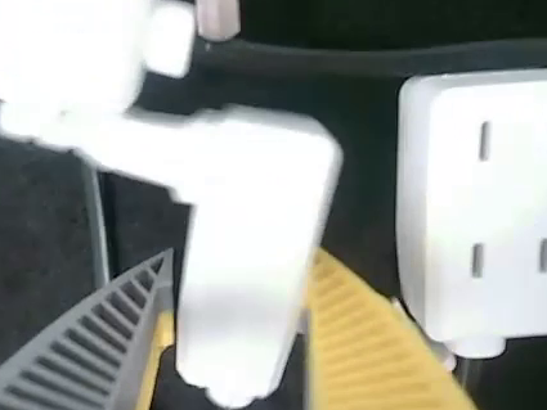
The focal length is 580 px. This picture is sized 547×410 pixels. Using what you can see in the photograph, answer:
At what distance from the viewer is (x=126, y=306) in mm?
101

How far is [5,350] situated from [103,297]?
0.168ft

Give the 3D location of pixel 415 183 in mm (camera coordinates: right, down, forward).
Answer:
(25, -4, 108)

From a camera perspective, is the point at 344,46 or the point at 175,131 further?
the point at 344,46

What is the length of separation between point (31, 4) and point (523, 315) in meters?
0.100

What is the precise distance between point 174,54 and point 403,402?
0.061 meters

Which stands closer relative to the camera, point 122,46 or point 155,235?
point 122,46

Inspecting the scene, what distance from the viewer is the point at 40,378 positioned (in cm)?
8.5

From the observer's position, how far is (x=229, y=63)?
0.105 metres

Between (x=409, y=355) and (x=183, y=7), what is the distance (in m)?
0.063

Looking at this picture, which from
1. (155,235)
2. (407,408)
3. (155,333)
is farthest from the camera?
(155,235)

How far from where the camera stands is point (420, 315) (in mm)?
114

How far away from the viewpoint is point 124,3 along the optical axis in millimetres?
86

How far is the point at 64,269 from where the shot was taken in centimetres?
12.7

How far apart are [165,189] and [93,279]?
0.091 ft

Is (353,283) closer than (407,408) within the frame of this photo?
No

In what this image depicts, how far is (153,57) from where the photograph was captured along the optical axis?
9.1 centimetres

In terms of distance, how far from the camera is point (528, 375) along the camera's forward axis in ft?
0.470

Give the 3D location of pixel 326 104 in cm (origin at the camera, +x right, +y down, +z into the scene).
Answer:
(1.0, -2.0, 11.6)

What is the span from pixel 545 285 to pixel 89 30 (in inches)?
3.55

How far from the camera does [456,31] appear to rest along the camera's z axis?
112mm

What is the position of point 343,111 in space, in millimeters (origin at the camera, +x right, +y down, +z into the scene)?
(14, -19, 117)

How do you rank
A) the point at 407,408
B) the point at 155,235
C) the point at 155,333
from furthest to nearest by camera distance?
the point at 155,235
the point at 155,333
the point at 407,408
